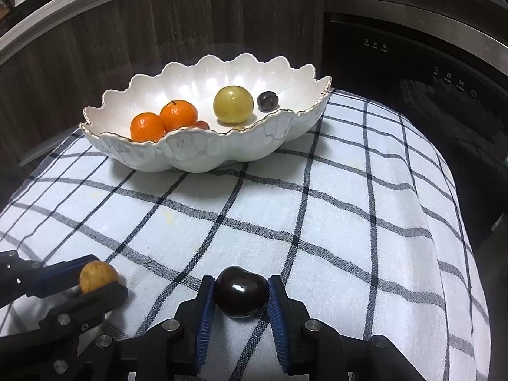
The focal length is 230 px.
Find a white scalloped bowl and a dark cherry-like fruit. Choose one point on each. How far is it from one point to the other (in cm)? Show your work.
White scalloped bowl: pixel (193, 149), depth ≈ 14.4 cm
Dark cherry-like fruit: pixel (240, 292), depth ≈ 11.0 cm
Gap in the image plane ≈ 8.8 cm
Depth gap = 14.4 − 11.0 = 3.4 cm
Total distance = √(gap in the image plane² + depth gap²) = √(8.8² + 3.4²) = 9.4 cm
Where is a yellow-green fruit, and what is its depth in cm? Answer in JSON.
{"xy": [232, 103], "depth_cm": 22.9}
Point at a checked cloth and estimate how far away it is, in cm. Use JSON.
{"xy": [352, 210], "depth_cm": 16.5}
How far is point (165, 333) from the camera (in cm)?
7.2
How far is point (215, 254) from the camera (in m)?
0.151
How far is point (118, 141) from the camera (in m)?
0.138
